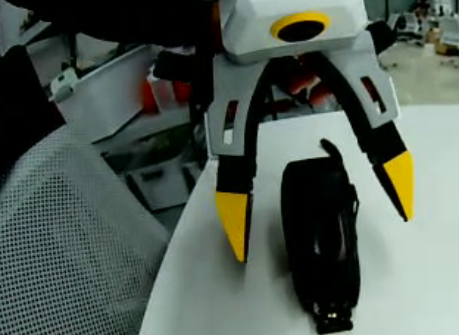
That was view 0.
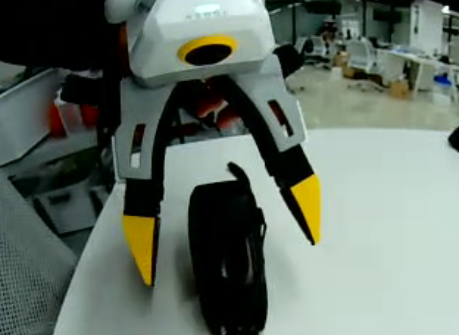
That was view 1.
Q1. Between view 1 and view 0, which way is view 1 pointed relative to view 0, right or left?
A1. right

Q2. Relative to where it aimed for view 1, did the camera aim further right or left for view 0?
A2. left

